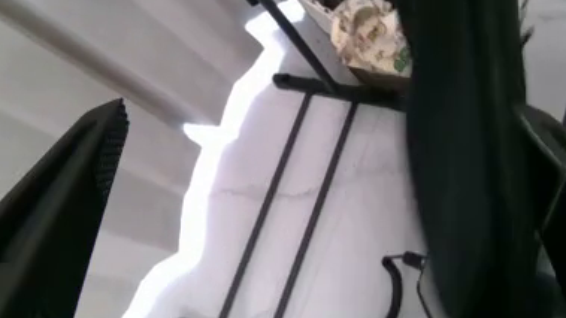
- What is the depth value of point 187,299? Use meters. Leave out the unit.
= 1.24
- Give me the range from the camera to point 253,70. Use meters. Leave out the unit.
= 1.35
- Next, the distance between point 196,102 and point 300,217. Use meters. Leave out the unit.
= 0.42
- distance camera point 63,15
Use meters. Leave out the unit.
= 0.94
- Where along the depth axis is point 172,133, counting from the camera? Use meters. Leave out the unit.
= 1.24
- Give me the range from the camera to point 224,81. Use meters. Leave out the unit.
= 1.34
